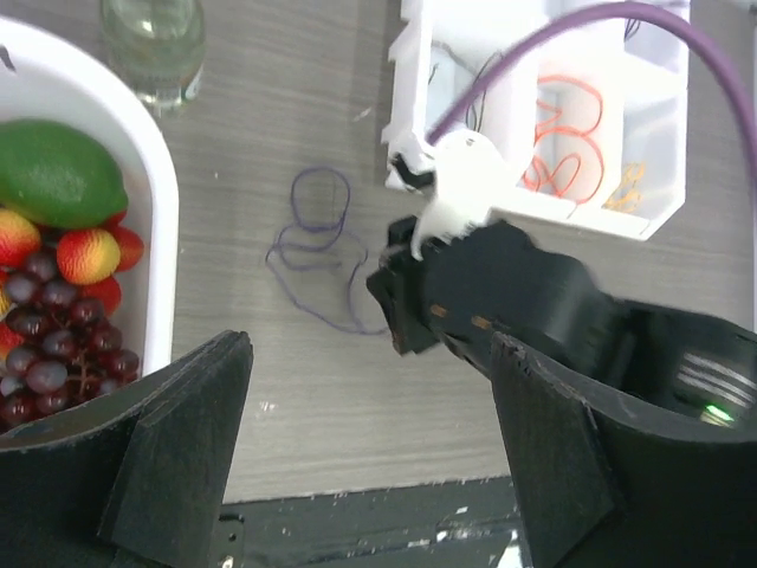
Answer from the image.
**Question:** If a person nudged the divided bin located at x=610, y=178 into line with the gripper, toward which side of the image would they nudge it?
**Answer:** left

**Question:** To get the bottle over to the divided bin located at x=610, y=178, would it have to go right or left in the image?
**Answer:** right

**Question:** to bring the divided bin located at x=610, y=178 to the bottle, closer to camera or farther from camera?
**Answer:** closer

**Question:** In the image, is the divided bin located at x=610, y=178 down or up with respect to the bottle?
**Answer:** down

